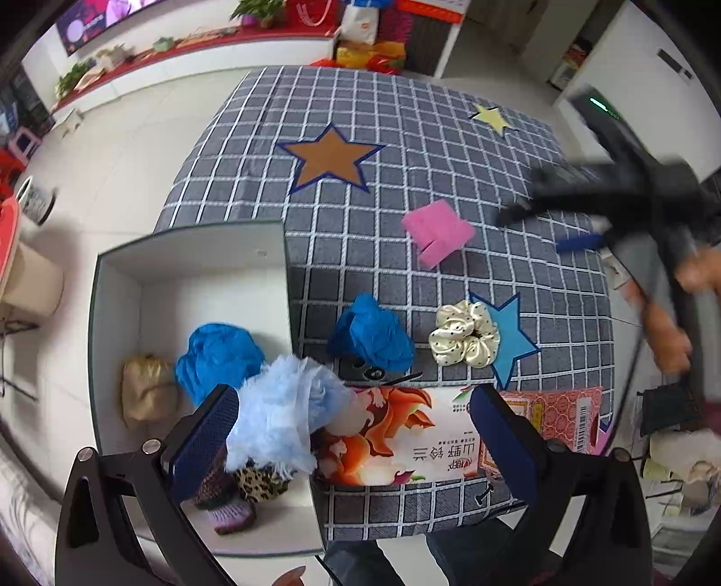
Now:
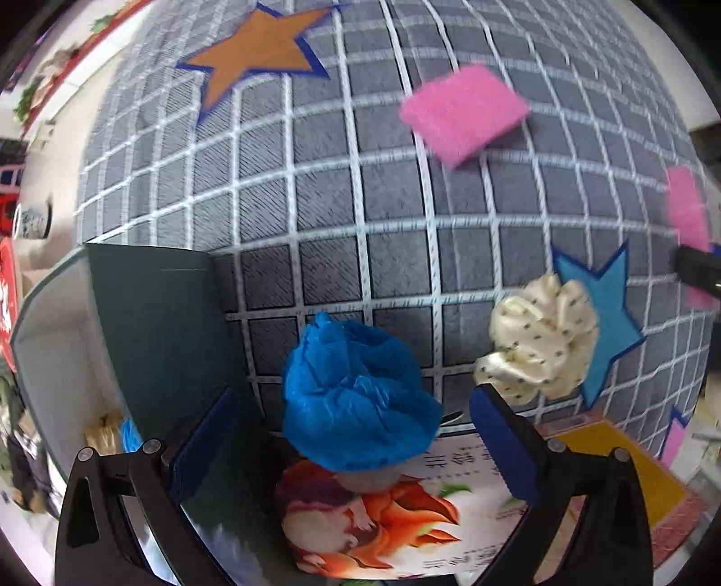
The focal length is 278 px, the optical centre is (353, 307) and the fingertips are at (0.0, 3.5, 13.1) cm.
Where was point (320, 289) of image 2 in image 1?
[352, 295]
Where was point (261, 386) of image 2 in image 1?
[305, 345]
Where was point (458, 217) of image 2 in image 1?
[422, 272]
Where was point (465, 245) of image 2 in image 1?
[424, 285]
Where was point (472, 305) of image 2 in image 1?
[426, 313]
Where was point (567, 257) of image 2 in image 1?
[478, 297]
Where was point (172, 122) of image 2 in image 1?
[272, 182]
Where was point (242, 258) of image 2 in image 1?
[311, 271]
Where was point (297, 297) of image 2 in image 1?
[339, 297]
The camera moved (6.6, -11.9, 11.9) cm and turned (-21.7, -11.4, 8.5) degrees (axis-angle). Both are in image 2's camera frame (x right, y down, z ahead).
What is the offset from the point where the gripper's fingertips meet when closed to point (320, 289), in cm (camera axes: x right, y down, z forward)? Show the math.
Match in image 1: (352, 295)
Lens distortion: small
Without the rotation = (352, 295) rotated by (21.7, 11.4, -8.5) degrees = (401, 177)
Shift in y = 177 - 289 = -112 px
Pixels from centre = 177 - 307 = -130 px
Depth = (focal length * move down - pixels from centre * move ahead) / shift = (278 * (-11.9) - (-130) * 11.9) / (-112) = (-3308.2 - (-1547)) / (-112) = -1761.2 / (-112) = 15.7 cm
Right of the camera = (x - centre x) * depth / focal length = (320 - 353) * 15.7 / 278 = -1.9 cm
Down from the camera = (y - centre y) * depth / focal length = (289 - 307) * 15.7 / 278 = -1.0 cm
Offset = (right, down, depth) - fingertips = (-1.9, -1.0, 15.7) - (0.0, 3.5, 13.1) = (-1.9, -4.5, 2.6) cm
Between the fingers? no
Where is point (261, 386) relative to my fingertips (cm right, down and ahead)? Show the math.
Match in image 1: (305, 345)
Lens distortion: small
Without the rotation = (305, 345) rotated by (21.7, 11.4, -8.5) degrees = (359, 241)
Shift in y = 241 - 386 = -145 px
Pixels from centre = 241 - 307 = -66 px
Depth = (focal length * move down - pixels from centre * move ahead) / shift = (278 * (-11.9) - (-66) * 11.9) / (-145) = (-3308.2 - (-785.4)) / (-145) = -2522.8 / (-145) = 17.4 cm
Right of the camera: about -6.2 cm
Down from the camera: about 5.3 cm
Offset = (right, down, depth) - fingertips = (-6.2, 5.3, 17.4) - (0.0, 3.5, 13.1) = (-6.2, 1.8, 4.3) cm
Between the fingers? no
